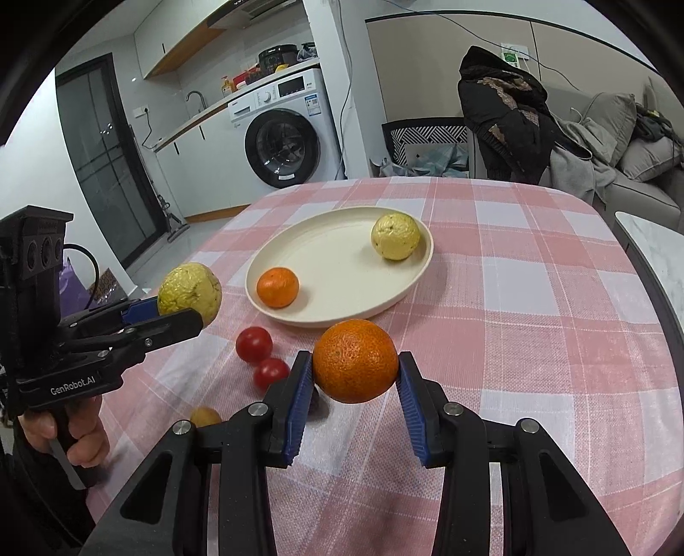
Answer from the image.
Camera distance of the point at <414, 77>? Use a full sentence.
Along the camera's viewing axis, the point at <414, 77> is 1.156 meters out.

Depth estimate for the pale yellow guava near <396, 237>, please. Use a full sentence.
The z-distance from the camera to the pale yellow guava near <396, 237> is 0.236 meters.

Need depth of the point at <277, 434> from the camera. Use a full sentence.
From the viewpoint of this photo, the point at <277, 434> is 0.070 meters away.

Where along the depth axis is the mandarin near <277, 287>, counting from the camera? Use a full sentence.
From where the picture was taken, the mandarin near <277, 287> is about 0.230 meters away.

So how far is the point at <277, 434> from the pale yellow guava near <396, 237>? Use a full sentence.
The real-world distance between the point at <277, 434> and the pale yellow guava near <396, 237> is approximately 0.202 meters.

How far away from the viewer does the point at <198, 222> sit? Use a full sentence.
The z-distance from the camera to the point at <198, 222> is 2.029 meters.

